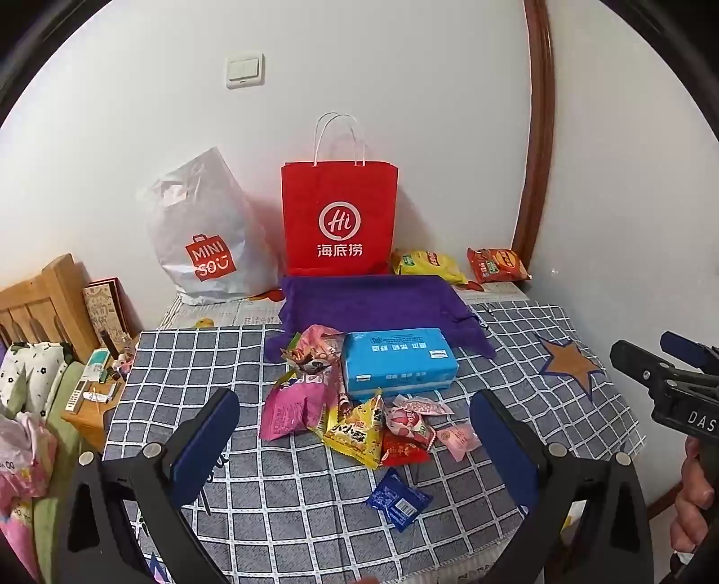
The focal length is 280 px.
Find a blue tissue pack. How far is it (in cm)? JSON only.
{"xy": [410, 361], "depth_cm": 36.0}
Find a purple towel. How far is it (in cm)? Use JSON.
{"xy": [343, 303], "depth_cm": 56.4}
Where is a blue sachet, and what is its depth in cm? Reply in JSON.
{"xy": [400, 502], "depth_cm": 23.9}
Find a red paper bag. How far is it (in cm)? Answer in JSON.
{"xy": [338, 207], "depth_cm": 52.5}
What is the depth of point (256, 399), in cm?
35.9
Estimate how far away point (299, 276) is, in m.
0.593
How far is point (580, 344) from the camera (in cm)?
49.5
